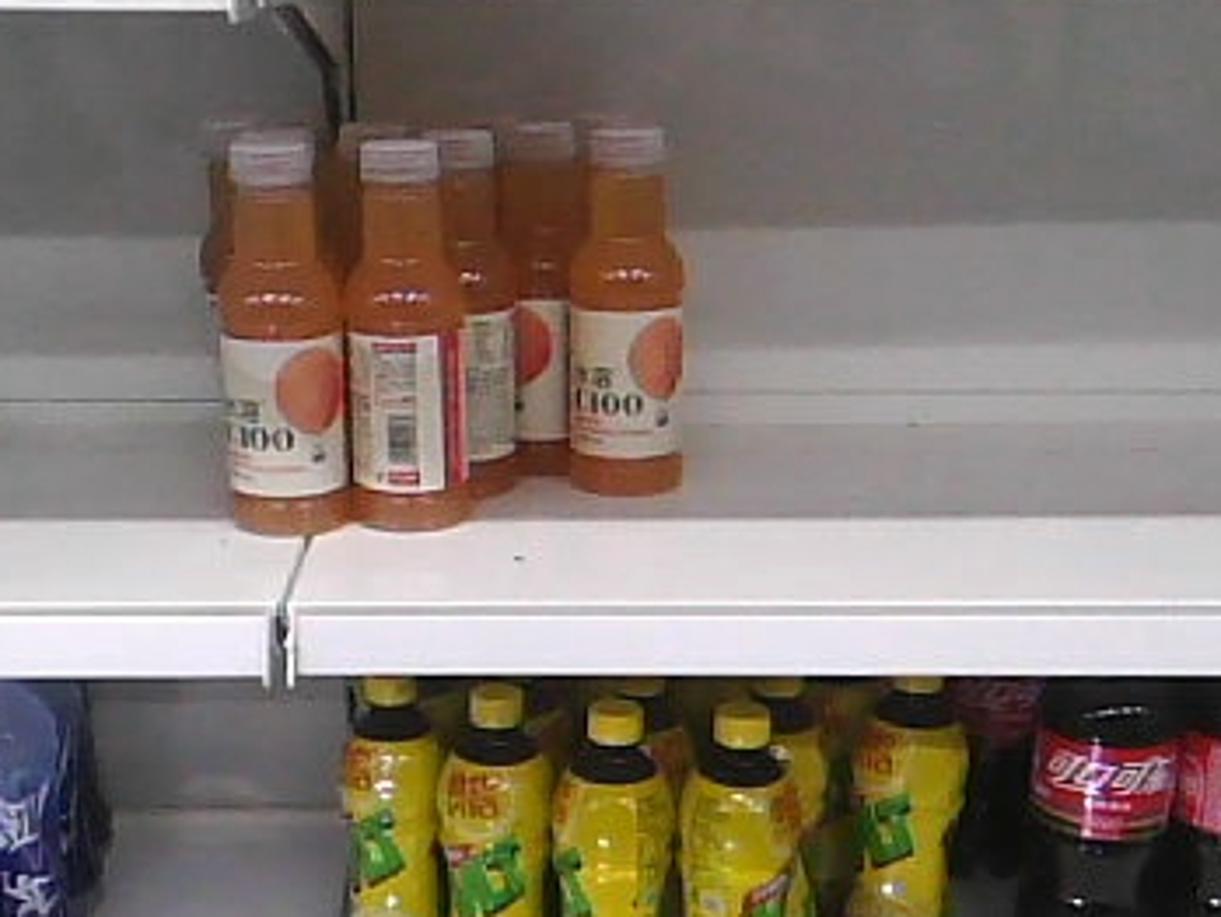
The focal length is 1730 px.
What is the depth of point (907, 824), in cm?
100.5
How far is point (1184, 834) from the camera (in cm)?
101.5
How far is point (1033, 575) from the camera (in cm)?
84.4
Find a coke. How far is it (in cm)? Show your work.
Position in the image: (1100, 789)
Opposite edges: (1032, 825), (1157, 840)
Apparent span = √((1157 - 1032)² + (840 - 825)²) = 126 px
Real span ≈ 6.9 cm
Depth = focal length × real span / apparent span = 1730 × 6.9 / 126 = 94.7 cm
